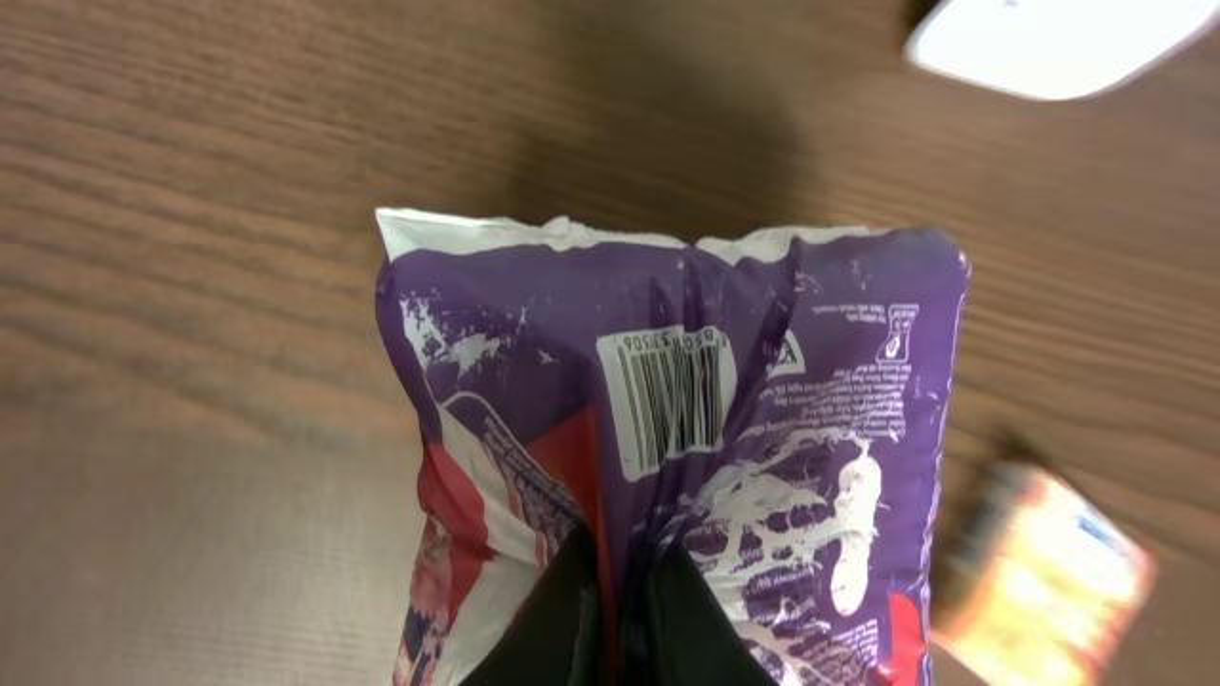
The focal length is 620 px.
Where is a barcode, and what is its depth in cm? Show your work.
Position in the image: (671, 368)
Opposite edges: (661, 331), (686, 452)
Apparent size = sqrt((686 - 661)^2 + (452 - 331)^2) = 124 px
Physical size ≈ 2.0 cm
Depth = focal length * physical size / apparent size = 620 * 2.0 / 124 = 10.0 cm
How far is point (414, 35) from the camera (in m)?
0.204
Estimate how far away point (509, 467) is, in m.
0.096
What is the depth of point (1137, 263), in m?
0.267
